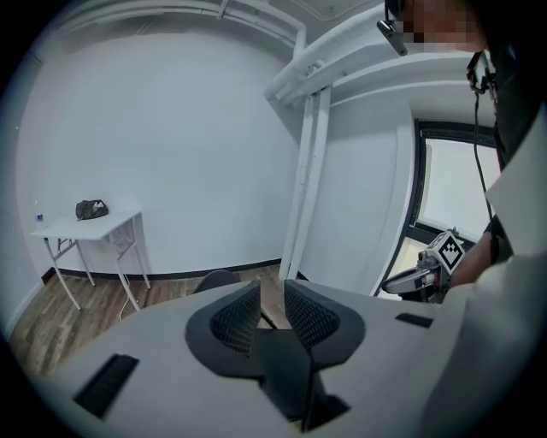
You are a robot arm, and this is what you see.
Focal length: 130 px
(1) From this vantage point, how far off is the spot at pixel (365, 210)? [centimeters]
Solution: It's about 85.3 cm away.
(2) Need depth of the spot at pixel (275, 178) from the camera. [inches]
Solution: I'd say 54.8 in.
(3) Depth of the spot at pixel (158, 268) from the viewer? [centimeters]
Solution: It's about 102.7 cm away.
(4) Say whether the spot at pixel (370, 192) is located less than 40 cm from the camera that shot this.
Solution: nope
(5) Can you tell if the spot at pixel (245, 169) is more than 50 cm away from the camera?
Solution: yep
